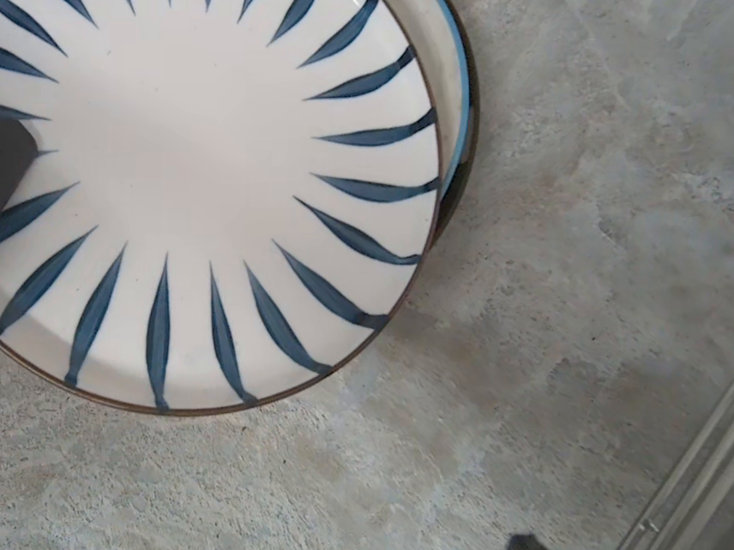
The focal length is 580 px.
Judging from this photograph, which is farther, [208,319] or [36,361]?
[208,319]

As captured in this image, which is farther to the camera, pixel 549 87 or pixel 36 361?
pixel 549 87

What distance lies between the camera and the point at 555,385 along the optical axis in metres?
0.266

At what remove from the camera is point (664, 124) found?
29.9 cm

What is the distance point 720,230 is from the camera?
0.946 ft

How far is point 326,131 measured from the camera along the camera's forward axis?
0.793ft

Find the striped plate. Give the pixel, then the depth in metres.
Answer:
[180,141], 0.229 metres

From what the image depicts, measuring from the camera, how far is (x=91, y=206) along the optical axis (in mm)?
208

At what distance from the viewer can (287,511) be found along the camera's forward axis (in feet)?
0.802

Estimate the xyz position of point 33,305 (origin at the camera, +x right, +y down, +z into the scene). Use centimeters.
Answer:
(-12.2, 1.1, 19.0)

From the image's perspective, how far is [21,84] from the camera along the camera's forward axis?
0.654ft

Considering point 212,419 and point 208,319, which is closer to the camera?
point 208,319

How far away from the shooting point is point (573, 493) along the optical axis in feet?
0.842

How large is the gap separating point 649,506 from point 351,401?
0.360 ft

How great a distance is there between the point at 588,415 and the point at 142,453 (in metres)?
0.185

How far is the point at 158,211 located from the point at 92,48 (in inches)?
2.78

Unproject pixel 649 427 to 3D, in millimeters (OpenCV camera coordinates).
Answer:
(104, 54, 266)
